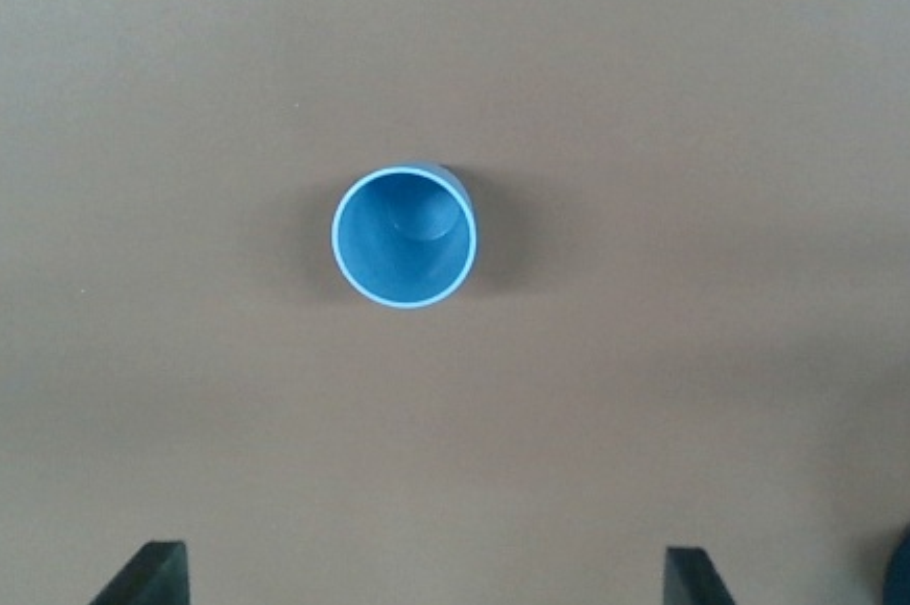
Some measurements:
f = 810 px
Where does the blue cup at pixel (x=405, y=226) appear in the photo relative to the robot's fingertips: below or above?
In the photo, the blue cup at pixel (x=405, y=226) is above the robot's fingertips.
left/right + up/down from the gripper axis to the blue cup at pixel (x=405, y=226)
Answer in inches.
To line the gripper up with the blue cup at pixel (x=405, y=226) in its own frame, it should move 1.6 in left and 1.8 in up.
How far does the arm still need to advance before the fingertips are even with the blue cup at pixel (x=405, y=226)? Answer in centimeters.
38.6 cm forward.
